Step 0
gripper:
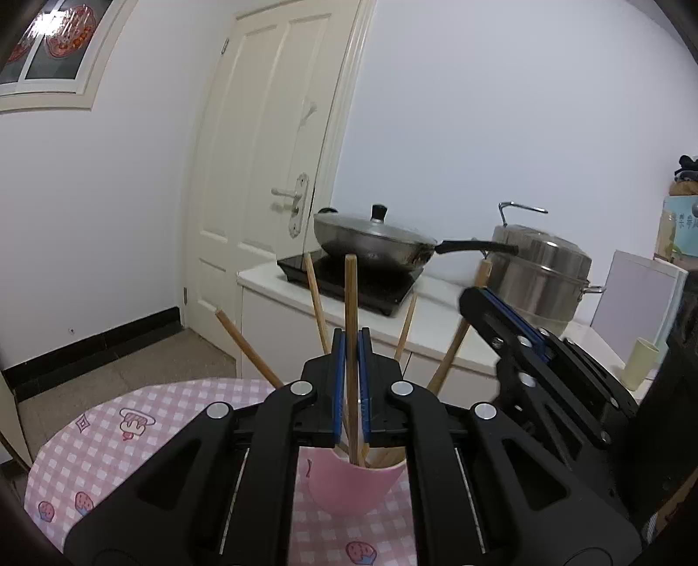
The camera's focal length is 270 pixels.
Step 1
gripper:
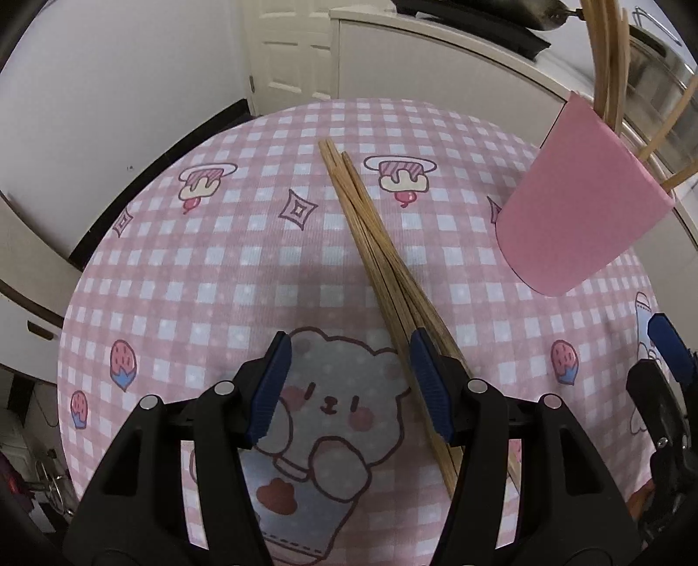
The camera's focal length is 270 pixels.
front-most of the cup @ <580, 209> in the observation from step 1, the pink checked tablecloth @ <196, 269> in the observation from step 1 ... cup
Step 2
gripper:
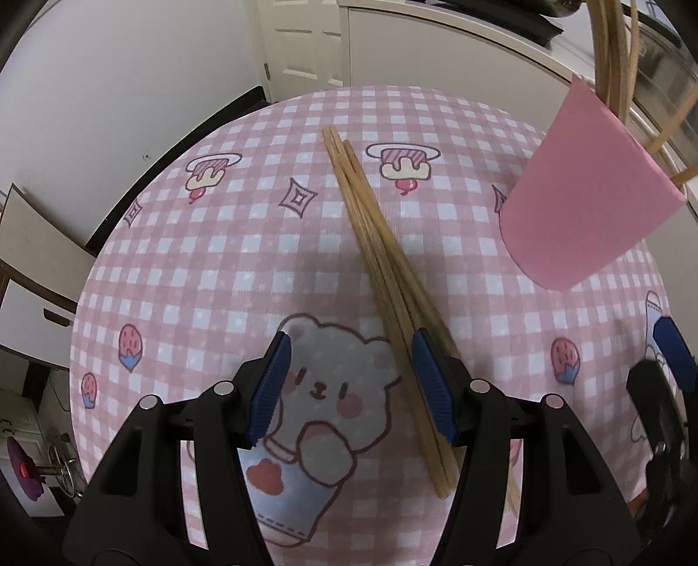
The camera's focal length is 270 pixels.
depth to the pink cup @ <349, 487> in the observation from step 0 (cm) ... 16
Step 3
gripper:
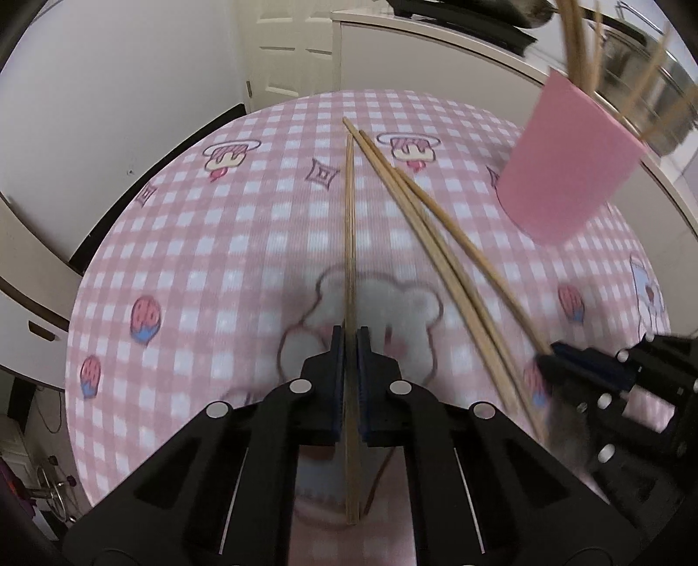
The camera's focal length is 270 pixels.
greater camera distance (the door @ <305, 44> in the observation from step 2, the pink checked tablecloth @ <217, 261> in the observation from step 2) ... door
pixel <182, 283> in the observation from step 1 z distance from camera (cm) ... 14
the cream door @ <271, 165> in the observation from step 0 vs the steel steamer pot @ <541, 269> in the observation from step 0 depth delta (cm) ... 60
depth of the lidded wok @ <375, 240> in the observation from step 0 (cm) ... 55
